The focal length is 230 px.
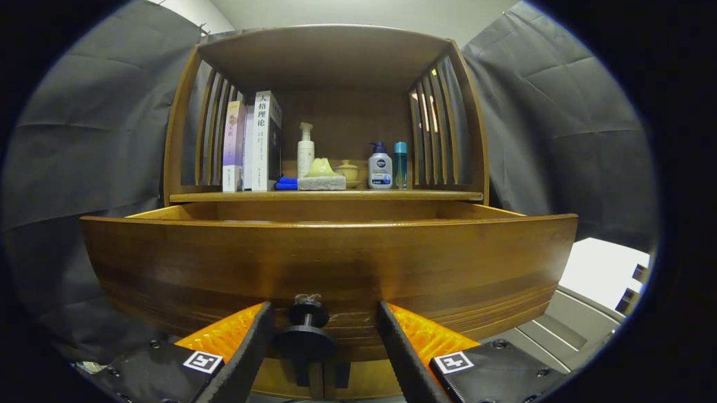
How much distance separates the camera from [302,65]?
18.27 inches

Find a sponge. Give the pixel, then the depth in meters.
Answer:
(321, 182), 0.317 meters

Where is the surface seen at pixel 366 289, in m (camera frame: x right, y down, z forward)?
(0.007, 0.067, 0.139)

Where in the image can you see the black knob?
(306, 332)

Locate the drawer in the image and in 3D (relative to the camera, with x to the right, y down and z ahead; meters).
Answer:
[326, 270], at (-0.020, 0.049, 0.135)

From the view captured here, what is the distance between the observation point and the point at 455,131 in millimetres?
427

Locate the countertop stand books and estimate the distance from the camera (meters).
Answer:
(259,145), 0.435 meters

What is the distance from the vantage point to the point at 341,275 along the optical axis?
5.36 inches

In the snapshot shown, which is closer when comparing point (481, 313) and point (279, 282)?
point (279, 282)

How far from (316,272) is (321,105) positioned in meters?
0.646

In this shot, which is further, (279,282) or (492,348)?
(279,282)

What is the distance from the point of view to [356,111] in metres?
0.652

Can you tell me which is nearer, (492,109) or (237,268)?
(237,268)

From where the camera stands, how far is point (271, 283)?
0.429ft

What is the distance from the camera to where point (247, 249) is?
127mm

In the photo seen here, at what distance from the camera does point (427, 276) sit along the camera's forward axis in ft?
0.473

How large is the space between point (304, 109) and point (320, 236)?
2.064ft

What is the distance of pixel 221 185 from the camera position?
467 mm

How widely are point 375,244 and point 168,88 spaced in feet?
4.110

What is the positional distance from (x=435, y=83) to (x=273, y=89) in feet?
1.549

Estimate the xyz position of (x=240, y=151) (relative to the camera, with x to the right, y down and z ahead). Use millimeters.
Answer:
(-258, -134, 445)
